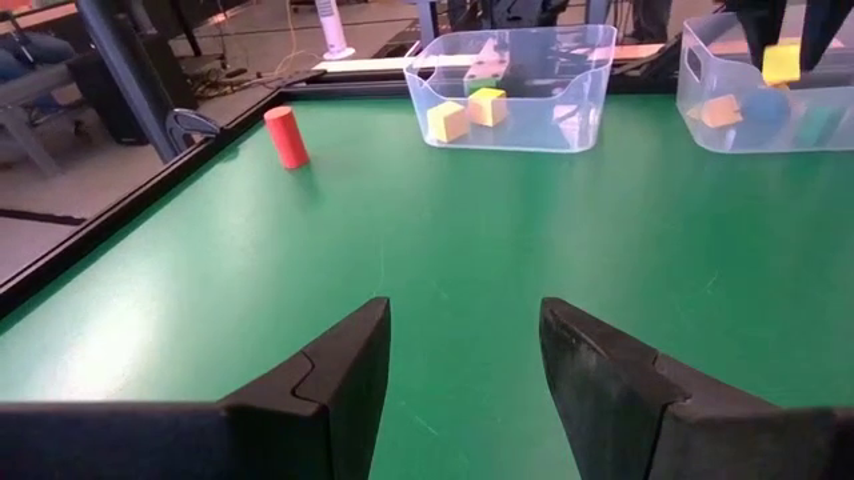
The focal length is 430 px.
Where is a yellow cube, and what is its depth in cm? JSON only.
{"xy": [446, 115], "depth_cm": 43.1}
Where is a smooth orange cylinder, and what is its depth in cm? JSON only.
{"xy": [280, 119], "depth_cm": 44.4}
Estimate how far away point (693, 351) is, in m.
0.235
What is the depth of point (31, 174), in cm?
282.8
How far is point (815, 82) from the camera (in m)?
0.431
